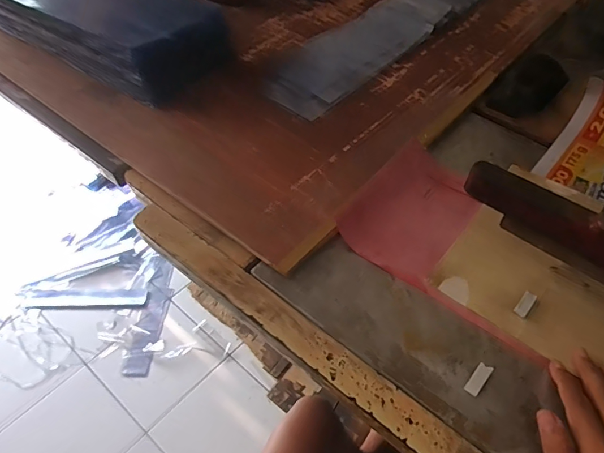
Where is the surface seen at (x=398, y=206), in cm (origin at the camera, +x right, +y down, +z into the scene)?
(11.4, -2.2, 48.1)

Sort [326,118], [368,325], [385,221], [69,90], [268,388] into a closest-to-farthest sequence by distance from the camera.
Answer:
[368,325] → [385,221] → [326,118] → [69,90] → [268,388]

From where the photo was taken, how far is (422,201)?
488mm

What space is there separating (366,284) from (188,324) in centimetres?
110.5

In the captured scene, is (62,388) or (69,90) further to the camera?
(62,388)

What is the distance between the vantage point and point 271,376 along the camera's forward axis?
4.190ft

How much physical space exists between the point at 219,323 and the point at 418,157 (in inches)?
41.41

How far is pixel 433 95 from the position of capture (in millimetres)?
606

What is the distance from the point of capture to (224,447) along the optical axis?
117.6cm

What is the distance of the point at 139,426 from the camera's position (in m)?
1.209

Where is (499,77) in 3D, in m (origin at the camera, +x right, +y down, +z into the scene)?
(0.298, -0.221, 0.621)

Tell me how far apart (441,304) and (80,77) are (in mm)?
599

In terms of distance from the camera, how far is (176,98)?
618 millimetres

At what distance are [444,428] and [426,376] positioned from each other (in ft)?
0.149

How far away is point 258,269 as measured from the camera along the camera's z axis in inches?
17.45

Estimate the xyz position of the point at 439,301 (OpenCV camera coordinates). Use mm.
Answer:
(140, 76, 407)

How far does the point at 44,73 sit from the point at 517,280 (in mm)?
697

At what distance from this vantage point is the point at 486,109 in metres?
0.605

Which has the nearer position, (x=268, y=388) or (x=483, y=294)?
(x=483, y=294)

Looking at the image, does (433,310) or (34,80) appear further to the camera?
(34,80)

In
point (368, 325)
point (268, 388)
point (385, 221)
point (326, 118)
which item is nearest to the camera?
point (368, 325)

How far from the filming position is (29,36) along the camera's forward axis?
73.8 centimetres

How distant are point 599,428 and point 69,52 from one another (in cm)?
79.4
